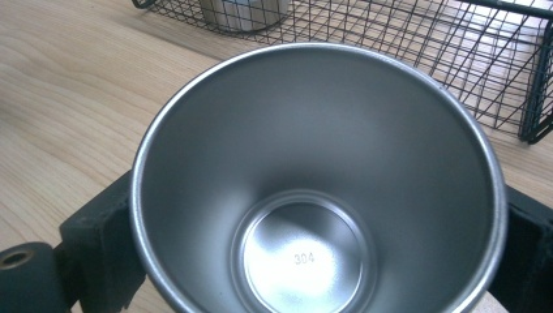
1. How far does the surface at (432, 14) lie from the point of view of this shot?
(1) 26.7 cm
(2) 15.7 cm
1
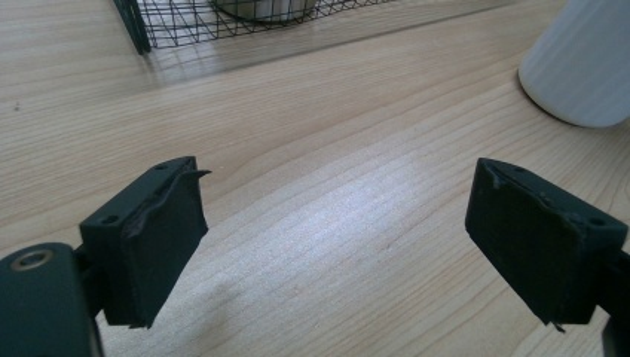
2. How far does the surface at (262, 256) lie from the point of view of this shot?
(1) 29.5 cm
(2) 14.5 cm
2
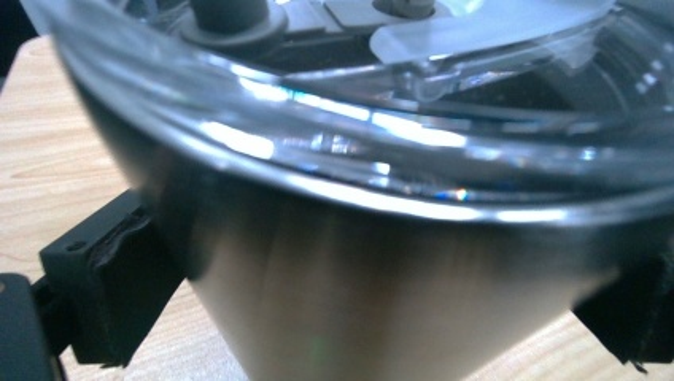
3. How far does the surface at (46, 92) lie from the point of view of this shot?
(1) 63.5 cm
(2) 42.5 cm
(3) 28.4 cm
3
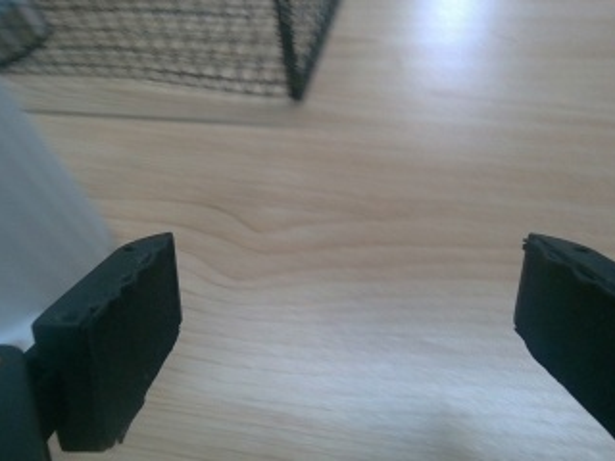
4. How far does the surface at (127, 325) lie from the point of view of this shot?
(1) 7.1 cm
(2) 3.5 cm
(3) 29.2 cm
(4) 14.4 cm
1
